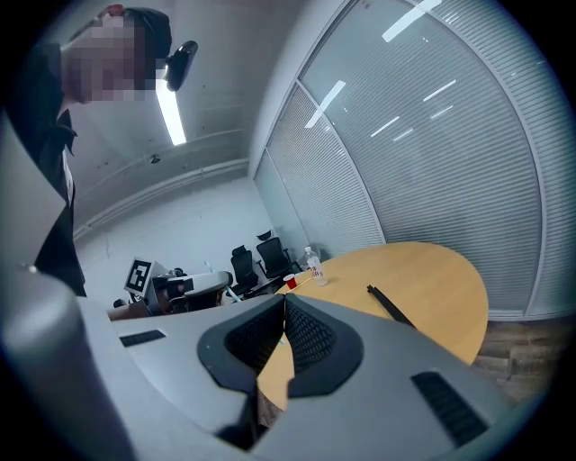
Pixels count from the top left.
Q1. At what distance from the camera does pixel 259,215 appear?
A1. 9.8 ft or so.

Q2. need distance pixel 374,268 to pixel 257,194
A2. 9.3 ft

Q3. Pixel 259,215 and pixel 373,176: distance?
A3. I get 8.1 ft.

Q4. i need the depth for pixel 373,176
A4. It's about 2.7 ft away.

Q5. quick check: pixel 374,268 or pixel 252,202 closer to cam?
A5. Closer: pixel 374,268

